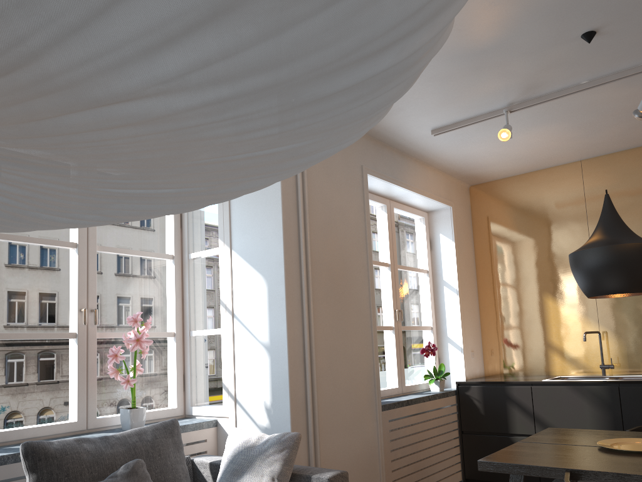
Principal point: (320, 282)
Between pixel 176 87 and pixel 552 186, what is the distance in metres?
5.17

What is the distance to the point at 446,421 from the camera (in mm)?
4632

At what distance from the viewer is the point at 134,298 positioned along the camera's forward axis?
166ft

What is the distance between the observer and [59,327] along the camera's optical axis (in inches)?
1888

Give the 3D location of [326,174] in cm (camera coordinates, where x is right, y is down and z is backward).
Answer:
(4, -73, -371)

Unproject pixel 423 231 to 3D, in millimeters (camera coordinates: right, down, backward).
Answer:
(2822, -1398, -15264)

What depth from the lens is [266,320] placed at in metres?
3.33

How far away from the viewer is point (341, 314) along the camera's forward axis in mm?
3657

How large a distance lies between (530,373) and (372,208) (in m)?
48.6

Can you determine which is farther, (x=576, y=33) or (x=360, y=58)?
(x=576, y=33)

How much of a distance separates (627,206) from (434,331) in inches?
77.2

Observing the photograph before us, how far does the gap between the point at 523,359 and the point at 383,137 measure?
2504 millimetres

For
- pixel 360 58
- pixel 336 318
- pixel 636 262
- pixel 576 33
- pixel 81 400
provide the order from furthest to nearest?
pixel 336 318 → pixel 81 400 → pixel 576 33 → pixel 636 262 → pixel 360 58

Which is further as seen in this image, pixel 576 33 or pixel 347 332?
pixel 347 332

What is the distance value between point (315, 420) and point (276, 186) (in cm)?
142

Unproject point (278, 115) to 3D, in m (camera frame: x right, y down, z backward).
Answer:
(-0.05, -0.19, -0.62)

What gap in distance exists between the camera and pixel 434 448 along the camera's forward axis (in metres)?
4.42

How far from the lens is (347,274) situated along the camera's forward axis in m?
3.76

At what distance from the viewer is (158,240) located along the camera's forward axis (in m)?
52.0

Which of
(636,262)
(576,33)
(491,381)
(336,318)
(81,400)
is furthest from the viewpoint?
(491,381)

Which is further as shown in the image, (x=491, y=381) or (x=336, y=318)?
(x=491, y=381)

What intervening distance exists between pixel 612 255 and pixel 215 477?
2.28 metres

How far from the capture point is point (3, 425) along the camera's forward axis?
147 ft
